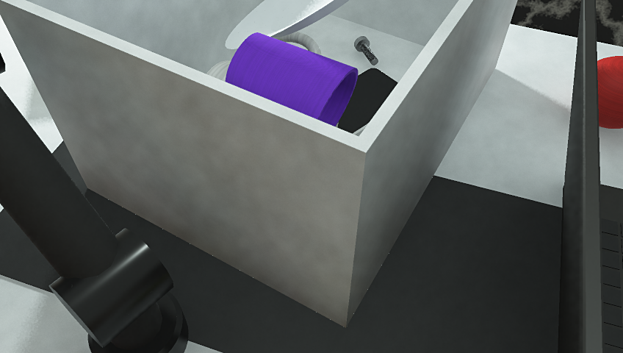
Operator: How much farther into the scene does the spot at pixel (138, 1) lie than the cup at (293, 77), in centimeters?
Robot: Approx. 13.7 cm
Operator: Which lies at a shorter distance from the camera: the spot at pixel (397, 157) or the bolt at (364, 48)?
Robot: The spot at pixel (397, 157)
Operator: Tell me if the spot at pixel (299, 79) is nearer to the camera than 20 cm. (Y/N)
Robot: N
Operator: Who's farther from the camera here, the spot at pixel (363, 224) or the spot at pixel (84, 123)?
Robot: The spot at pixel (84, 123)
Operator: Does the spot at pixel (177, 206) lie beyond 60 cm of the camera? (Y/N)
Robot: N
